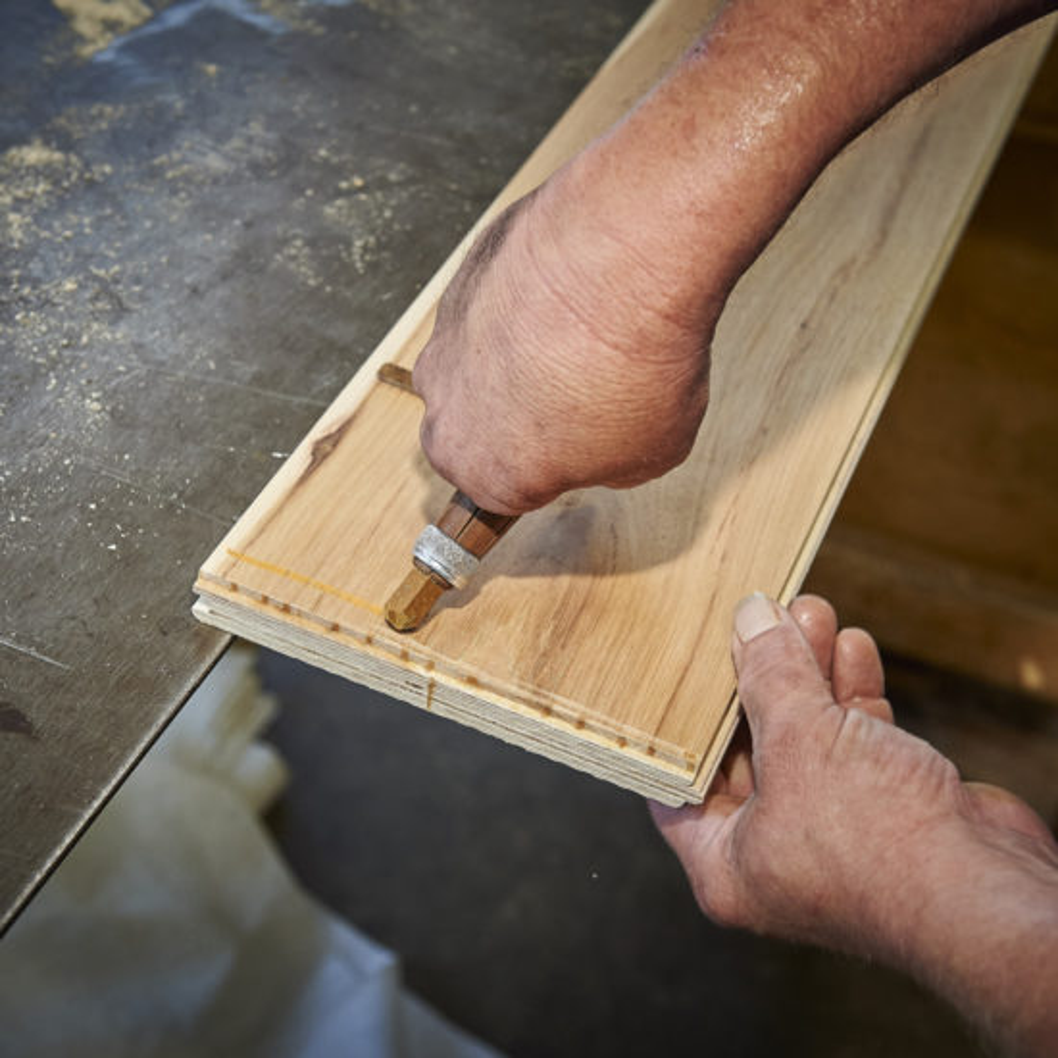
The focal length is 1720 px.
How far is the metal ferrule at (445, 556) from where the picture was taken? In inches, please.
About 23.2 in from the camera.

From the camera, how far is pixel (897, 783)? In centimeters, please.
It's roughly 59.1 cm from the lens.

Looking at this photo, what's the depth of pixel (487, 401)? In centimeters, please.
The depth is 56.0 cm.

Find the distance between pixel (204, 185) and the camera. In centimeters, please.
The depth is 79.2 cm.

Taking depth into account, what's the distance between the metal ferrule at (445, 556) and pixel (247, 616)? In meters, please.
Around 0.087 m.

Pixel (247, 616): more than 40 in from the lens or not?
No

